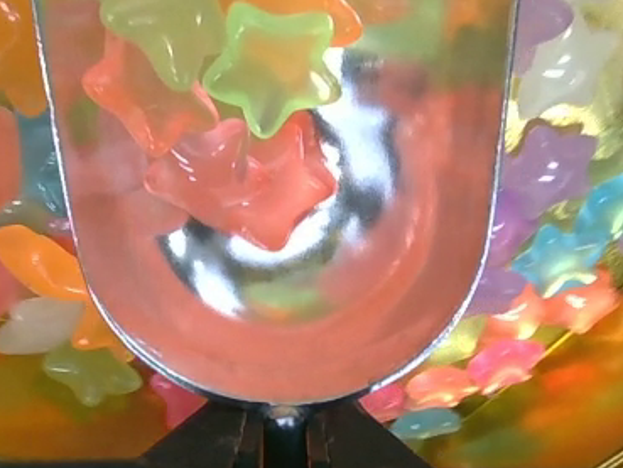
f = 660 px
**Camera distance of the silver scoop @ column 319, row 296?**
12.4 centimetres

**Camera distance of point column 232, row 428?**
9.6 centimetres

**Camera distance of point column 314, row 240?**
12.7 centimetres

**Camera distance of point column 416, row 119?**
12.9 centimetres

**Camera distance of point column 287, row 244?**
12.6 centimetres

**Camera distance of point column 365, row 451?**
8.7 centimetres

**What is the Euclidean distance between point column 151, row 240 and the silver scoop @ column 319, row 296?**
3.4 centimetres

